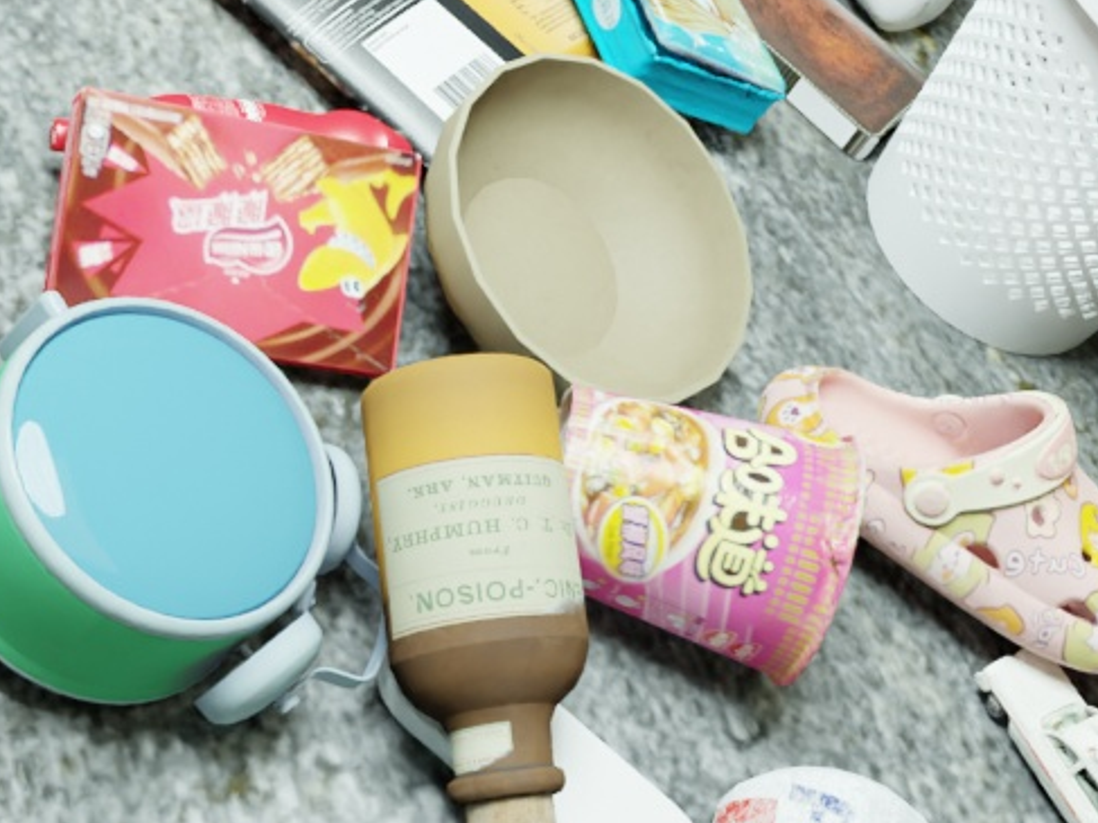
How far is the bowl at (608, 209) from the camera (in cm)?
83.8
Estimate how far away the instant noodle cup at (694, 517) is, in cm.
76.8
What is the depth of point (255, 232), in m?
0.77
